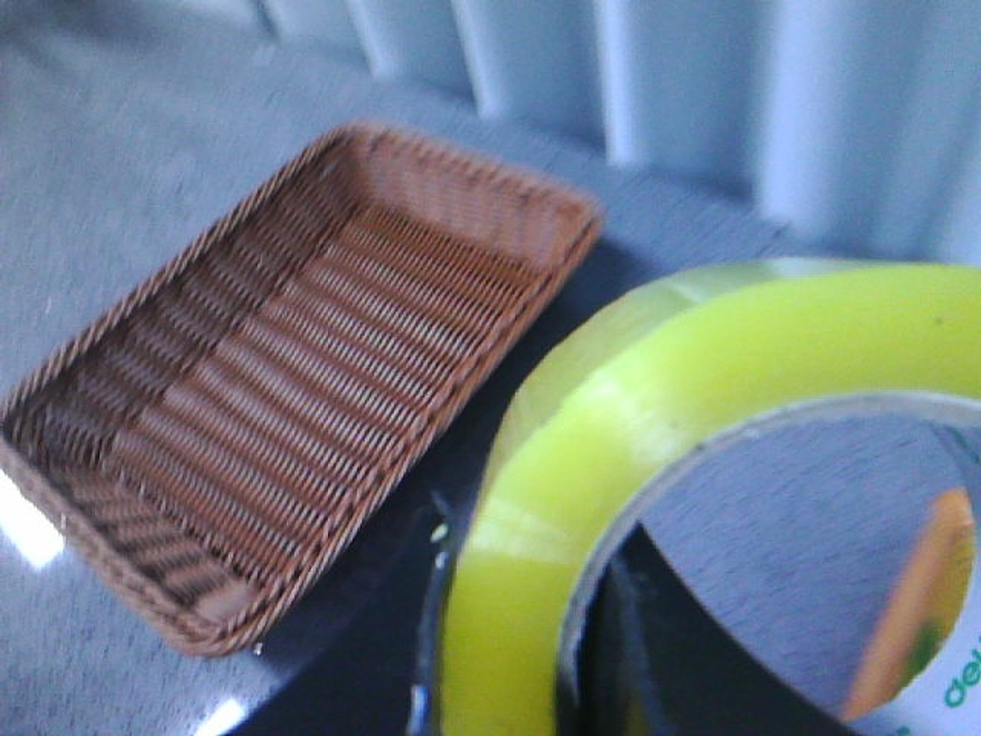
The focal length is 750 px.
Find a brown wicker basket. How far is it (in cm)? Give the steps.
Pixel: (308, 385)
Edge pixels: (89, 560), (488, 161)
Size in pixels = √((488 - 89)² + (560 - 161)²) = 564 px
Real size ≈ 34.3 cm
Distance from the camera = focal length · real size / size in pixels = 750 · 34.3 / 564 = 45.6 cm
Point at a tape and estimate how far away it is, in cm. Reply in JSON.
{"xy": [690, 370], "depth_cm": 7.7}
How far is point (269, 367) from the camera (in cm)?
51.6
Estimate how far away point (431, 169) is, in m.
0.547
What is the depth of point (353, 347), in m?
0.513
